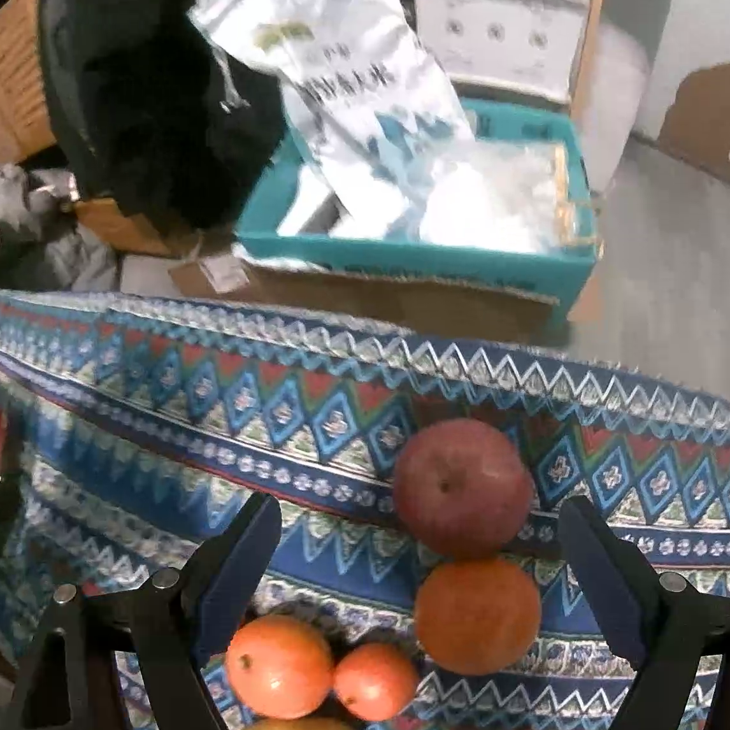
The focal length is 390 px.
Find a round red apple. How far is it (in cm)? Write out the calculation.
Position in the image: (460, 482)
Endpoints: (422, 430), (500, 547)
Size in pixels = √((500 - 422)² + (547 - 430)²) = 141 px
Actual size ≈ 7.1 cm
Depth = focal length × actual size / size in pixels = 390 × 7.1 / 141 = 19.6 cm
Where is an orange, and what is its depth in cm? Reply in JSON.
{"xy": [474, 611], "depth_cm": 16.6}
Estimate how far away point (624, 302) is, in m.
0.736
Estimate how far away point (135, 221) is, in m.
0.658
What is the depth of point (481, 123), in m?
0.422
